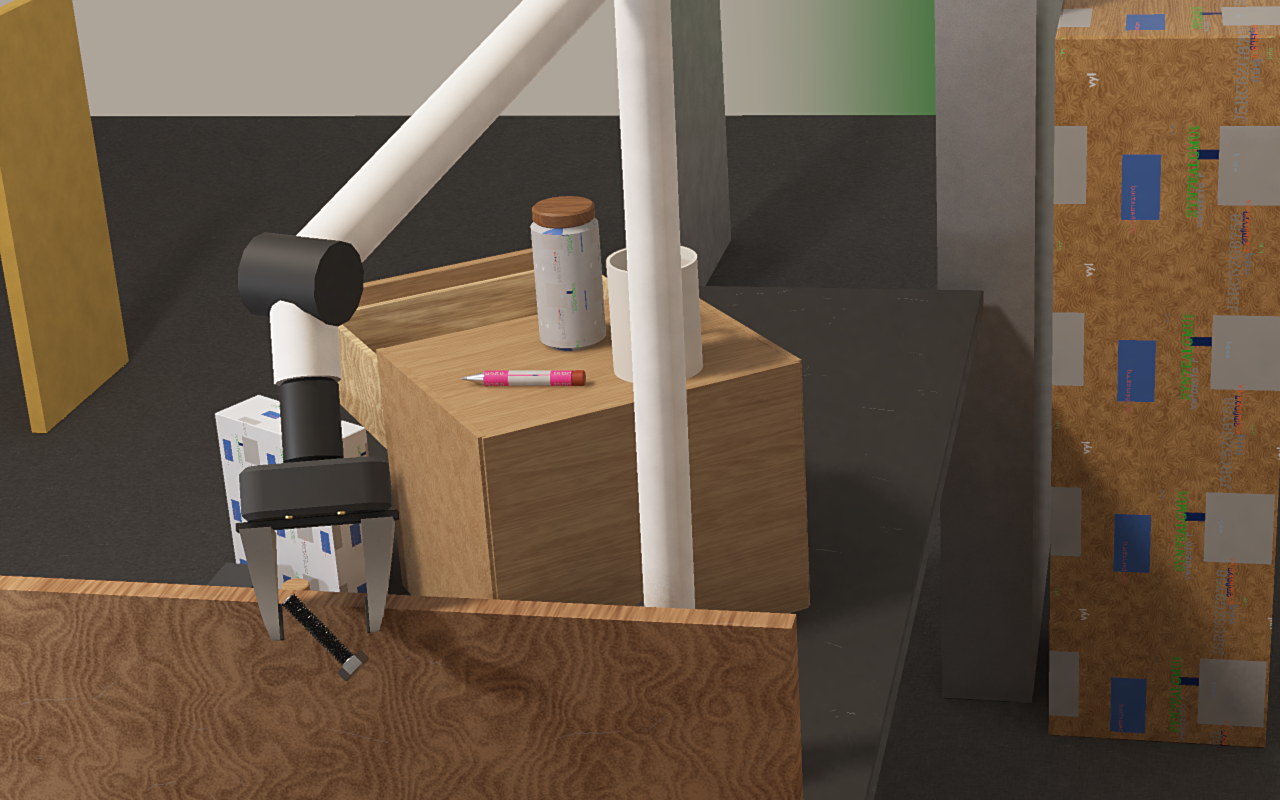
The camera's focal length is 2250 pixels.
Depth estimate for pixel (651, 233), please. Give it in meters. Tell me briefly.
Answer:
1.80m or so.
From where this photo was taken, how far away is pixel (263, 318)? Give it in meters. Tell me briefly.
Answer:
The depth is 5.18m.
How far away does pixel (588, 591) sit from the point where this was shot? Give it in meters. Tell me briefly.
Answer:
2.15m.
Compute the depth of the jar located at (568, 273) in camera coordinates. Give it in meters. Tell me briefly.
Answer:
It's roughly 2.20m from the lens.
